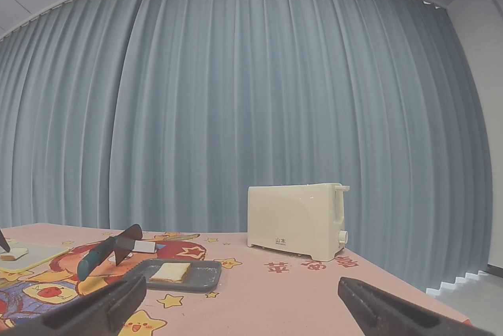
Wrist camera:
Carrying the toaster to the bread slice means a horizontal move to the left in the frame.
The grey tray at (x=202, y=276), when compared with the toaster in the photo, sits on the left.
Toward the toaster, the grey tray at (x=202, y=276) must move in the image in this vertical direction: up.
